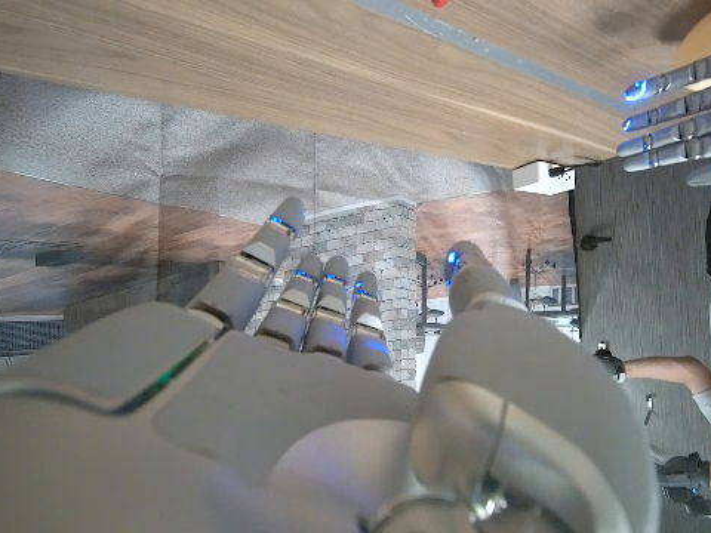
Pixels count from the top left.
the spot at x=385, y=58 or the spot at x=422, y=169 farther away: the spot at x=422, y=169
measured depth of the spot at x=562, y=101: 0.457 metres
the spot at x=231, y=145 vs the spot at x=421, y=228 nearer: the spot at x=231, y=145
sensor-to-spot at x=533, y=168 distance: 0.694 metres
the spot at x=24, y=30 depth value: 0.343 metres
the spot at x=562, y=101 → the spot at x=24, y=30 length: 0.619 metres
